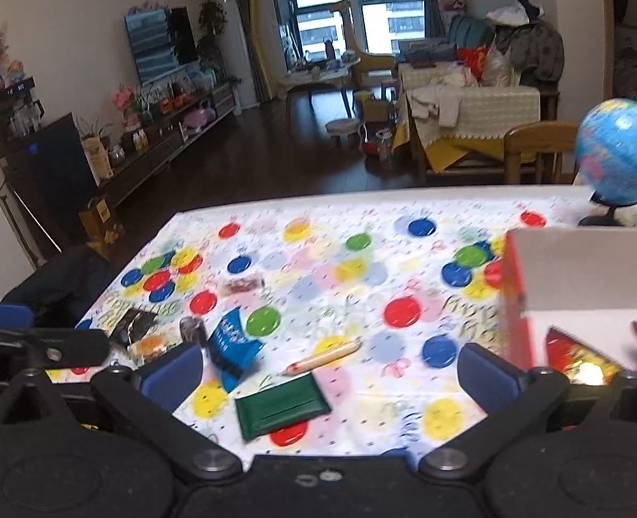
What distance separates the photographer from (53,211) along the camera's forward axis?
1.928m

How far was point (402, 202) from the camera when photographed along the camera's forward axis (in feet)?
2.121

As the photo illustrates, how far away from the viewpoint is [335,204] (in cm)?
67.7

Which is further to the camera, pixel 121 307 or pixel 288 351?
pixel 121 307

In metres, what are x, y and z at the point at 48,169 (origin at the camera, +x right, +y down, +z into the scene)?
(-1.566, -0.509, 1.855)

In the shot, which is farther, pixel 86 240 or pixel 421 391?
pixel 86 240

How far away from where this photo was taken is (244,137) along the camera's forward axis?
360.1 cm

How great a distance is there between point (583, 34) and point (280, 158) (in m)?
2.259

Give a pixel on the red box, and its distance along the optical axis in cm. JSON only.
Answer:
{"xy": [617, 263], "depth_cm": 33.3}

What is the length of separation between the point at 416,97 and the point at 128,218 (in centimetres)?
205.8

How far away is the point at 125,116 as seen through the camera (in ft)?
9.376

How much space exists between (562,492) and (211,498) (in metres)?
0.051

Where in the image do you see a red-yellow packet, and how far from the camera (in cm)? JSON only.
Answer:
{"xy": [574, 359], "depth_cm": 26.6}

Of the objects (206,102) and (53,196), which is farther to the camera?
(206,102)

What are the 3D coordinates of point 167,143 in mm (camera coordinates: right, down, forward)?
(-1276, -961, 3066)

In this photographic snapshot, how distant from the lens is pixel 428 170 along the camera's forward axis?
208.0 centimetres

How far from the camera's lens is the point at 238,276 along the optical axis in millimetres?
556

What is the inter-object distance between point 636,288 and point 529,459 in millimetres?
434

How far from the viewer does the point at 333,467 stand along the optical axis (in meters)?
0.056
